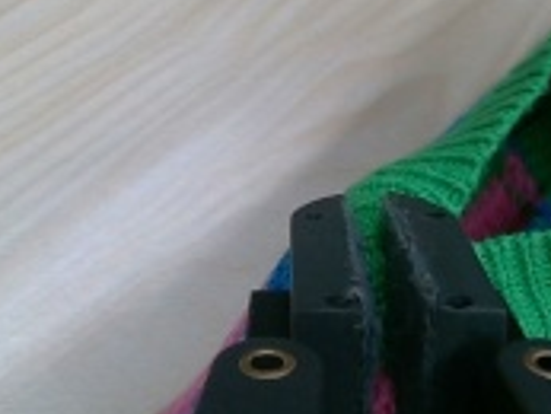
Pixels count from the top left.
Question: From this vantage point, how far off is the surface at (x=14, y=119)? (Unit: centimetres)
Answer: 20.1 centimetres

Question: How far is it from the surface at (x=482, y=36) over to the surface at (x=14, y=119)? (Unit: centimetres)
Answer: 17.5 centimetres

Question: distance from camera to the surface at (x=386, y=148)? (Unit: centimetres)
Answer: 22.8 centimetres

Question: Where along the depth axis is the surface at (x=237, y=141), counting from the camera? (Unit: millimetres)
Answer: 215 millimetres

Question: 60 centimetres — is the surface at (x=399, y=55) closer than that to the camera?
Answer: Yes

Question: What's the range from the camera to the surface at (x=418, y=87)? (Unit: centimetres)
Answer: 24.5 centimetres

